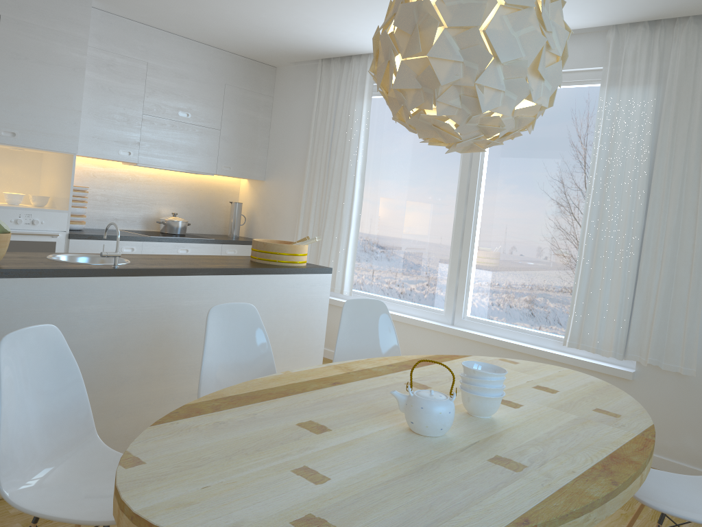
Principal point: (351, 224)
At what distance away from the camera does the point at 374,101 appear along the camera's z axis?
212 inches

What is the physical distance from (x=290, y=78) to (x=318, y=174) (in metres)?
1.11

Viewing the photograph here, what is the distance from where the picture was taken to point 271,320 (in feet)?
12.2

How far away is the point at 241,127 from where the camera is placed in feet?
19.3

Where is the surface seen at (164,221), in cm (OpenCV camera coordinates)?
(-172, -3, 557)

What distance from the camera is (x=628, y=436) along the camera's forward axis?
1946 millimetres

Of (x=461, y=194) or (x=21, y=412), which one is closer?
(x=21, y=412)

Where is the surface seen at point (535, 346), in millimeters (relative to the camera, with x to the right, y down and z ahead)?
(1276, 843, 4208)

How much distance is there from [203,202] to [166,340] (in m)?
3.08

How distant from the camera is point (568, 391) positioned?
2423 millimetres

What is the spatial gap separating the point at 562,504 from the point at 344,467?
1.70 ft

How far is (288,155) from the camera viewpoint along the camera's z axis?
595 cm

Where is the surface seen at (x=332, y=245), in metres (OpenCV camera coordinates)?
(-0.16, 0.18, 5.35)

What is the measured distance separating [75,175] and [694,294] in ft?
15.4

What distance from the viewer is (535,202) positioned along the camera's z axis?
14.3ft

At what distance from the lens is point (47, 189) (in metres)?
4.81

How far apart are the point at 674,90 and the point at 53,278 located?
3.56 meters

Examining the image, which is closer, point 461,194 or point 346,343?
point 346,343

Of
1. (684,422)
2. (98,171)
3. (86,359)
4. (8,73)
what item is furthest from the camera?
(98,171)

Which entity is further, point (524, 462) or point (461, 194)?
point (461, 194)

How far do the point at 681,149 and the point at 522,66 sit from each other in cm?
235

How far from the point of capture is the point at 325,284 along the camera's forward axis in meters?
4.06

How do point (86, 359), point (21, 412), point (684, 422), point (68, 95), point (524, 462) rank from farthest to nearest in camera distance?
point (68, 95) > point (684, 422) > point (86, 359) > point (21, 412) > point (524, 462)
